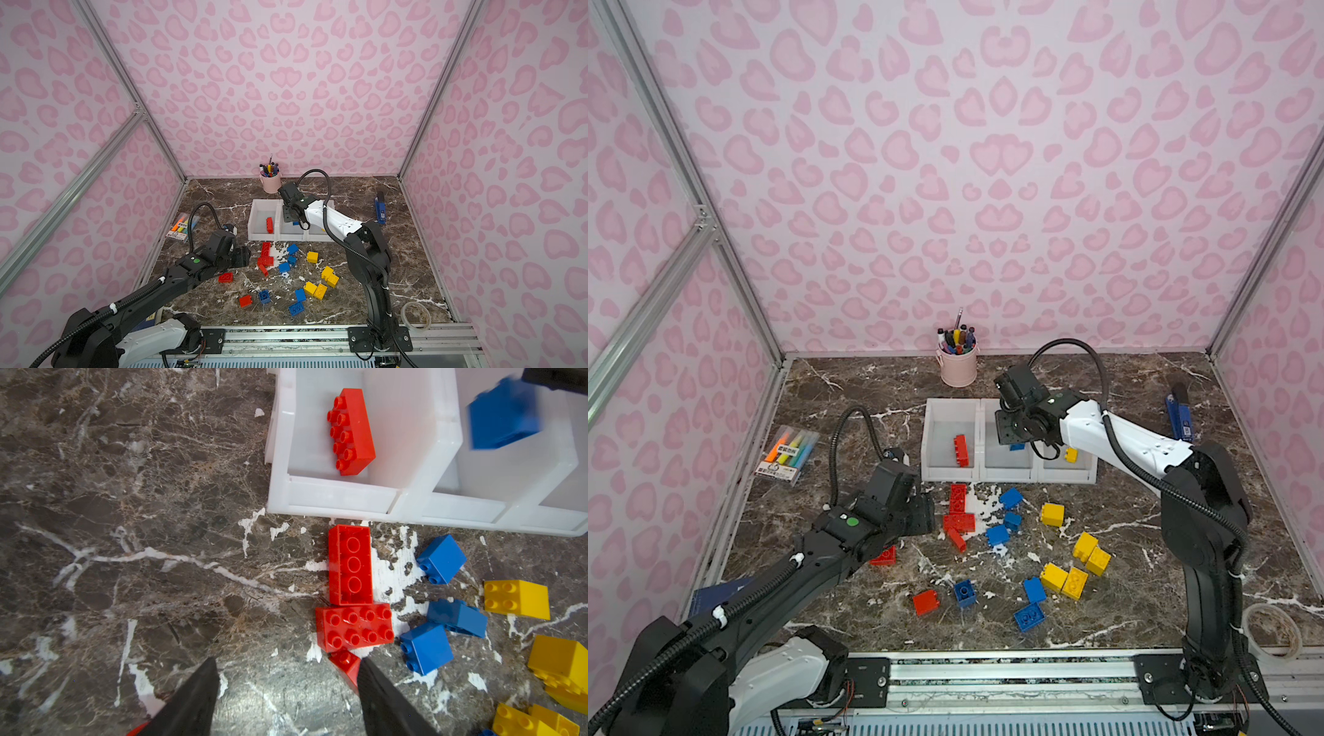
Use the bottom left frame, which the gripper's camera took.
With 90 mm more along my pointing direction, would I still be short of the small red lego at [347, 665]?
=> no
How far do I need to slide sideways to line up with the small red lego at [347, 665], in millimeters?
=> right 48 mm
